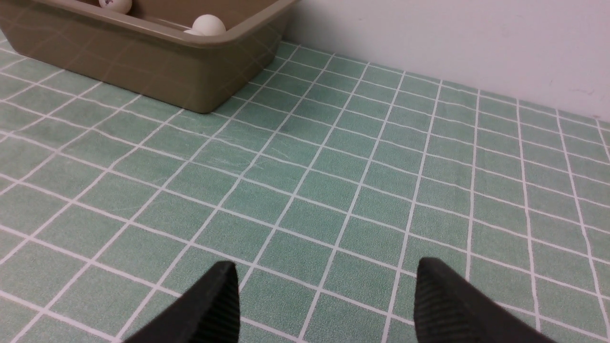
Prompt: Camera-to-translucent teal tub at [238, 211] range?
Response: not in view

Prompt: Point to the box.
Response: [157, 62]

